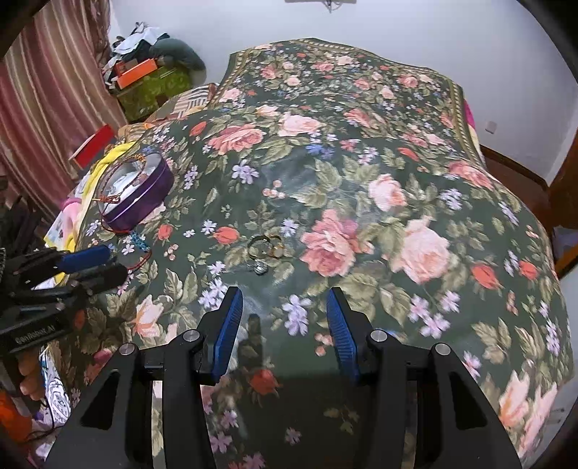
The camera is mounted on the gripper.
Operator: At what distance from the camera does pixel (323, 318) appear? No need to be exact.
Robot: About 13 cm.
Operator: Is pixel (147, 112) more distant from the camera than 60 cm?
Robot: Yes.
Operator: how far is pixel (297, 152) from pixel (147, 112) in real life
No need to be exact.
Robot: About 162 cm.
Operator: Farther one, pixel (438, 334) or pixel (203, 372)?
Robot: Pixel (438, 334).
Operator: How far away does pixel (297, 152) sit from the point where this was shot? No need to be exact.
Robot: About 20 cm.
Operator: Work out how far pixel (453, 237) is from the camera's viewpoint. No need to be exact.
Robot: About 12 cm.
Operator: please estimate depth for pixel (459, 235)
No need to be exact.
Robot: About 12 cm.
